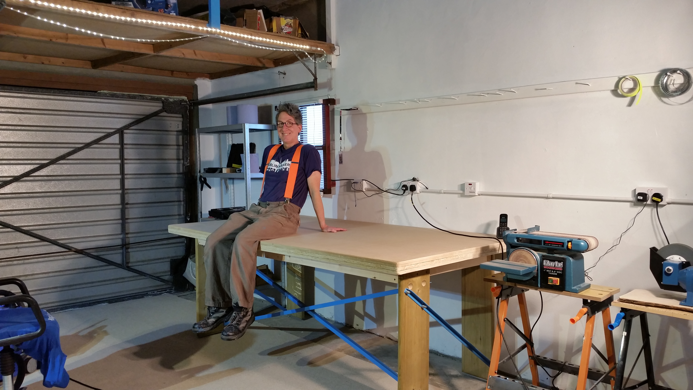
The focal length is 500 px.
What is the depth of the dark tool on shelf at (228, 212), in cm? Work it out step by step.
Edge pixels: (208, 212), (245, 209)
True span ~ 37.8 cm
Span in pixels = sqrt((245 - 208)**2 + (212 - 209)**2) = 37 px
Depth = focal length * true span / span in pixels = 500 * 37.8 / 37 = 510.8 cm
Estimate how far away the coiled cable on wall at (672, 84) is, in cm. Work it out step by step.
Edge pixels: (658, 82), (692, 82)
True span ~ 17.8 cm
Span in pixels = 692 - 658 = 34 px
Depth = focal length * true span / span in pixels = 500 * 17.8 / 34 = 261.8 cm
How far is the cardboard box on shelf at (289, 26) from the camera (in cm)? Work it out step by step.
Edge pixels: (266, 24), (306, 32)
True span ~ 36.9 cm
Span in pixels = sqrt((306 - 266)**2 + (32 - 24)**2) = 41 px
Depth = focal length * true span / span in pixels = 500 * 36.9 / 41 = 450.0 cm
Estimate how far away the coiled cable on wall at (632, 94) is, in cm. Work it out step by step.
Edge pixels: (632, 75), (632, 104)
True span ~ 16.0 cm
Span in pixels = 104 - 75 = 29 px
Depth = focal length * true span / span in pixels = 500 * 16.0 / 29 = 275.9 cm
